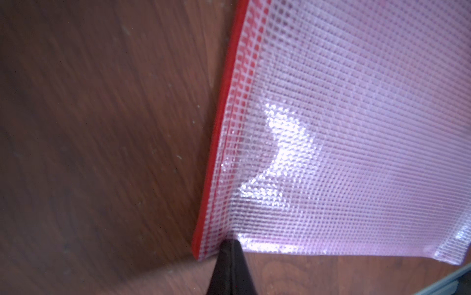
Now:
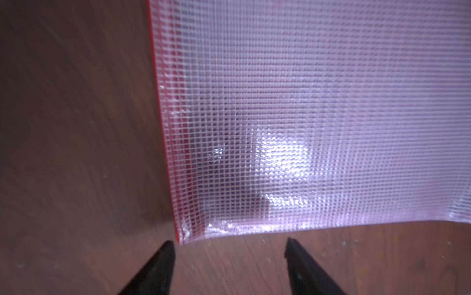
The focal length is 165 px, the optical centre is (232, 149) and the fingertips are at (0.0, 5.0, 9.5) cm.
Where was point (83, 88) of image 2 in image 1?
out of view
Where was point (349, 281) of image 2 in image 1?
[332, 288]
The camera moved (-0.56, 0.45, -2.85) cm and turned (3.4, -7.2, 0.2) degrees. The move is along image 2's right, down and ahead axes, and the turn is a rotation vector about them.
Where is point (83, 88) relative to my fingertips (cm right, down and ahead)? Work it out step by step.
Match in image 1: out of view, so can't triangulate
Estimated depth ≈ 8.8 cm
Right of the camera ≈ -8.0 cm
Down from the camera ≈ -3.1 cm
Offset = (right, down, depth) - fingertips = (-8.0, -3.1, 8.8) - (0.0, 5.0, 9.5) = (-8.0, -8.1, -0.7) cm
If I closed now, would that point be between the fingertips? no
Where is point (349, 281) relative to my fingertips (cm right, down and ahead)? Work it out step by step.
Match in image 1: (332, 288)
Lens distortion: small
Corrected for the turn = (332, 288) rotated by (-3.4, 7.2, -0.2) degrees = (371, 320)
Shift in y = 320 - 281 = 39 px
Pixels from centre = 320 - 149 = 171 px
Depth = (focal length * move down - pixels from centre * move ahead) / shift = (165 * 0.45 - 171 * (-2.85)) / 39 = (74.25 - (-487.35)) / 39 = 561.6 / 39 = 14.4 cm
Right of the camera ≈ 10.3 cm
Down from the camera ≈ 10.8 cm
Offset = (right, down, depth) - fingertips = (10.3, 10.8, 14.4) - (0.0, 5.0, 9.5) = (10.3, 5.8, 4.9) cm
If I closed now, would that point be between the fingertips? no
